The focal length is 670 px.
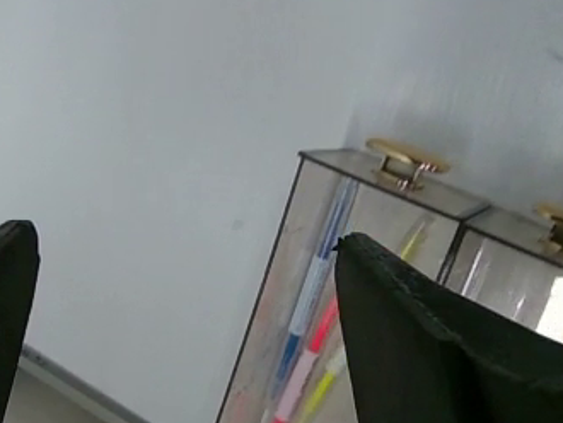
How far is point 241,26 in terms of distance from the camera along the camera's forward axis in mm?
390

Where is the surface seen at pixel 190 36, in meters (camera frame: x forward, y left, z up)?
(0.406, 0.057, 0.108)

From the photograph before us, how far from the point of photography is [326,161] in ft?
1.02

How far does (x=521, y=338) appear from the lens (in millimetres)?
92

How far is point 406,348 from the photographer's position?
102 mm

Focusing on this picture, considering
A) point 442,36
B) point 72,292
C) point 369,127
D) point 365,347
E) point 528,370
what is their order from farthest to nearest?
1. point 72,292
2. point 369,127
3. point 442,36
4. point 365,347
5. point 528,370

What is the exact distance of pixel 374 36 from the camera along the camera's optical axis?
0.36 meters

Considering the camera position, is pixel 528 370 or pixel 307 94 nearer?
pixel 528 370

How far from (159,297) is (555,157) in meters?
0.25

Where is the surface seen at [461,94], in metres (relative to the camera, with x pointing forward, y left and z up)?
(0.340, -0.088, 0.058)

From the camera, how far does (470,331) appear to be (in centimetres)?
9.4

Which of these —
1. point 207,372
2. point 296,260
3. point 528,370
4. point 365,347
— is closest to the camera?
point 528,370

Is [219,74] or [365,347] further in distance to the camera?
[219,74]

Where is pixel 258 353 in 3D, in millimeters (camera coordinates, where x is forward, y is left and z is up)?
(408, 15, -85)

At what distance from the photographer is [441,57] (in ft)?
1.12

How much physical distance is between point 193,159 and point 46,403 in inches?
9.81

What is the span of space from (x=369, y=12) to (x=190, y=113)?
126 mm

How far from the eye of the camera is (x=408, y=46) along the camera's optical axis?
34.8 cm

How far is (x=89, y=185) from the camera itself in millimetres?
457

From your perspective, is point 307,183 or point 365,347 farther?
point 307,183

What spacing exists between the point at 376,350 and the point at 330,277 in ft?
0.85

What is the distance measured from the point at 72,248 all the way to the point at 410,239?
24.4 centimetres

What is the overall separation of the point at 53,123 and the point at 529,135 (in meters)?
0.32
